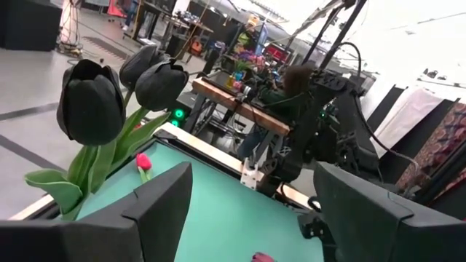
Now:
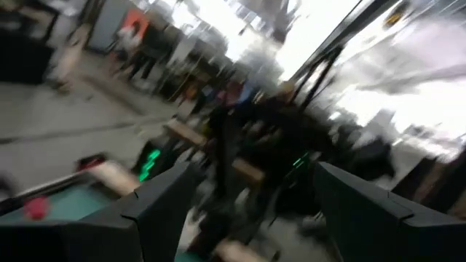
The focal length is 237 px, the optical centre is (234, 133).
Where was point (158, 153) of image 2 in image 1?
[182, 112]
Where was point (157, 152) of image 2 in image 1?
[181, 110]
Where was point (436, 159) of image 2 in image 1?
[457, 100]
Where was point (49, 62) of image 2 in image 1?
[59, 24]
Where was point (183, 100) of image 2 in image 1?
[191, 56]
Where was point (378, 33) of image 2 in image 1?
out of view
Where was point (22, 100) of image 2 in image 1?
[42, 67]
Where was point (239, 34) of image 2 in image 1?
out of view
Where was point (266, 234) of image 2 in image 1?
hidden
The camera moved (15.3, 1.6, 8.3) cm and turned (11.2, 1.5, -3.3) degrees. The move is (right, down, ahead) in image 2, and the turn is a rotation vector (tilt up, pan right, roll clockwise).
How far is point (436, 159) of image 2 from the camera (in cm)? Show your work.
In image 1: (457, 100)
Lens distortion: small
With the camera's turn undone = (457, 100) rotated by (-11.2, -1.5, 3.3) degrees = (445, 159)
Disparity in x = 445 - 436 = 9 px, too small to triangulate
Depth ≈ 267.7 cm
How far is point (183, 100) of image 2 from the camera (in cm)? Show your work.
In image 1: (191, 56)
Lens distortion: small
With the camera's turn undone = (191, 56) rotated by (-11.2, -1.5, 3.3) degrees = (190, 102)
Disparity in x = 190 - 183 = 7 px, too small to triangulate
Depth ≈ 556.4 cm
